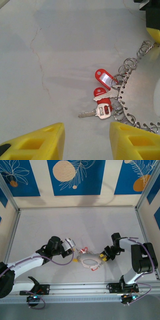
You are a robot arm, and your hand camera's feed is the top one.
Input: How far must the arm move sideways so the gripper is aligned with the red-headed key at (101, 93)?
Output: Right: 27 mm
Input: How far ahead of the fingertips is the red tag at (104, 76), measured along the gripper's pointing direction?
Output: 142 mm
Input: How far would my fingertips travel in a straight line to get to the silver key at (97, 113)?
Output: 124 mm
